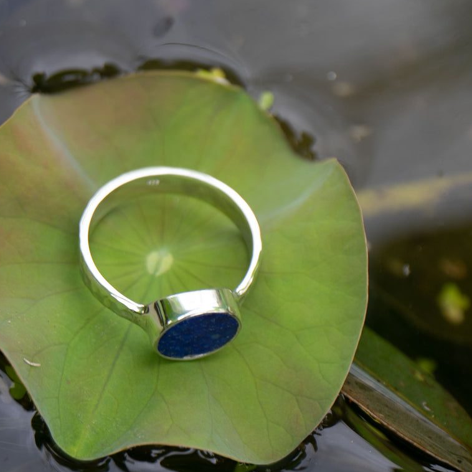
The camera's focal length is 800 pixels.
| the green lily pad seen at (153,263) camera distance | 10.4 cm |
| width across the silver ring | 2.0 cm |
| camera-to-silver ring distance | 8.8 cm |
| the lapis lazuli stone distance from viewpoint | 9.1 cm |
